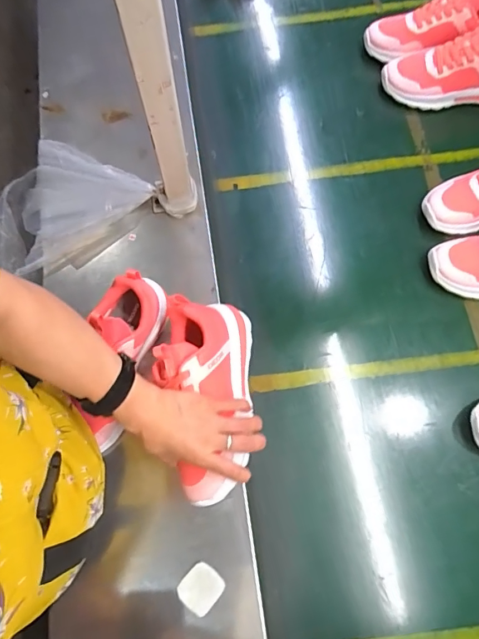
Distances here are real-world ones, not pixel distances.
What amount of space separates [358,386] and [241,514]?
0.814ft

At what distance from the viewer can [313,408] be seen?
629 millimetres

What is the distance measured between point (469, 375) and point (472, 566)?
0.844 feet

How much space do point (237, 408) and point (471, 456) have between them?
35.2cm

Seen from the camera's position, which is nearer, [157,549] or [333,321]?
[157,549]

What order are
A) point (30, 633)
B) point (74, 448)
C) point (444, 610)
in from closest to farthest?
point (74, 448)
point (444, 610)
point (30, 633)

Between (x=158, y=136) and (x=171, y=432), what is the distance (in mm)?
355

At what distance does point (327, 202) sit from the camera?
745 millimetres

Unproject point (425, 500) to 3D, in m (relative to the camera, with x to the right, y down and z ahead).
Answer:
(0.254, 0.252, 0.605)

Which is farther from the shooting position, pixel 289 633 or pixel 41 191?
pixel 41 191

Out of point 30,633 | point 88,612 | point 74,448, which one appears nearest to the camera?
point 74,448

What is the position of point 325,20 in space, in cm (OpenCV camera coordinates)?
(16.4, -58.4, 86.8)

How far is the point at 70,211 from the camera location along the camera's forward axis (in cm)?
69.1

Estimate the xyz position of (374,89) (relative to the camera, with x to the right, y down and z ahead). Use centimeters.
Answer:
(24.9, -42.7, 83.0)

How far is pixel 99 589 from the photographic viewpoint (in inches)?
25.36

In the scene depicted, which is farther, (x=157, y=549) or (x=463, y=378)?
(x=463, y=378)

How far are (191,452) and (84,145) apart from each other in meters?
0.552

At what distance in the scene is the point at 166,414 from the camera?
0.473m

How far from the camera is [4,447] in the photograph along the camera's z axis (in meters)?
0.275

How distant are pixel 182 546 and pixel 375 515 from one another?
26.5 centimetres

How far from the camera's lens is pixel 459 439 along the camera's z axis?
2.045ft

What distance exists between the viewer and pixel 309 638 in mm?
558

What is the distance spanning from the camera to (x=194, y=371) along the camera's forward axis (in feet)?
1.665
